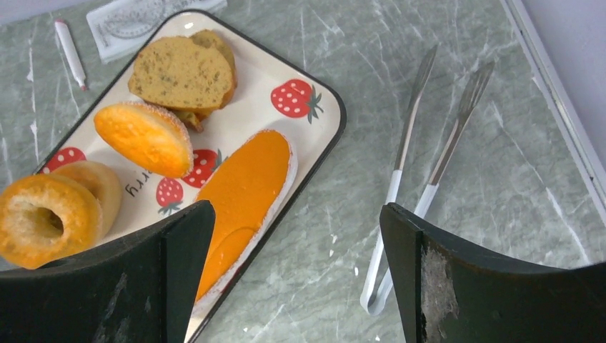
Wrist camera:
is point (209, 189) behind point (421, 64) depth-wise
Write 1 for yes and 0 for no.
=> 0
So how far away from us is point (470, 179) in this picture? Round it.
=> 34cm
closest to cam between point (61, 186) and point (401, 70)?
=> point (61, 186)
